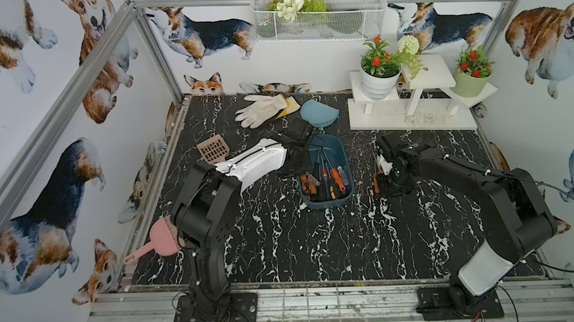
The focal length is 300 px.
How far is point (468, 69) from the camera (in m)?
0.94
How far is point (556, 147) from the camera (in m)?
0.77
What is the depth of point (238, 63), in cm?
115.8
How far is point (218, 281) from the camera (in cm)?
62.8
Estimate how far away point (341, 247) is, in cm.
85.8
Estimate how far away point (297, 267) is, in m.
0.82
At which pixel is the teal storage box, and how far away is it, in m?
(337, 151), 1.017 m
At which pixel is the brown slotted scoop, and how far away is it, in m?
(214, 149), 1.072 m
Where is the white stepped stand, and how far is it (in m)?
(426, 100), 1.235 m
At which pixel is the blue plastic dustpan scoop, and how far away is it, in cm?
(318, 114), 117.5 cm
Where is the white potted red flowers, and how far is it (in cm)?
(380, 73), 95.6 cm
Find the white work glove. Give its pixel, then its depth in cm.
(262, 107), 117.4 cm
